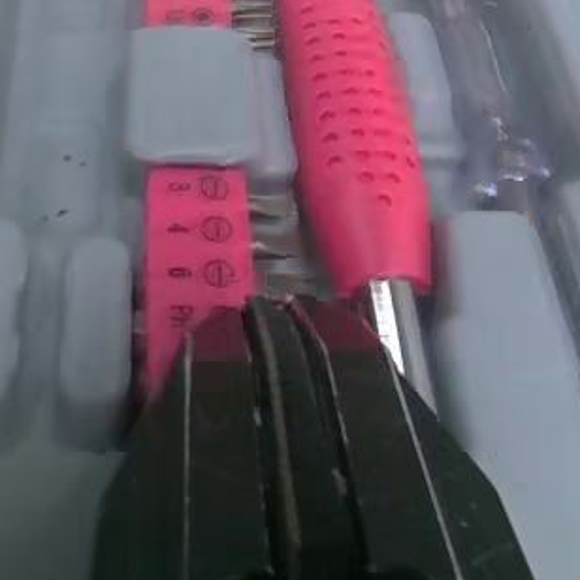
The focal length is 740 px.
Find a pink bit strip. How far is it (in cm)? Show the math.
Position in the image: (185, 213)
Endpoints: (142, 279), (253, 279)
Size in pixels = 253 - 142 = 111 px
Physical size ~ 1.6 cm
Depth = focal length * physical size / size in pixels = 740 * 1.6 / 111 = 10.7 cm
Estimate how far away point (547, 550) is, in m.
0.093
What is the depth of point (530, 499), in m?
0.096
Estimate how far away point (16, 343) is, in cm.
10.5
